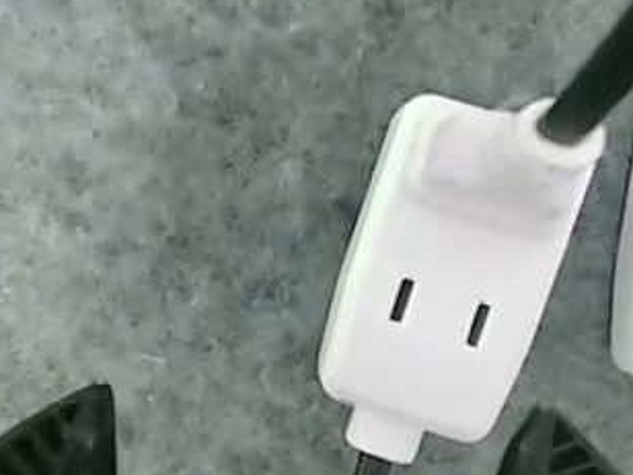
Q1. Could you tell me the width of the plug? Tell me briefly.
A1. The physical width of the plug comes out to 3.1 cm.

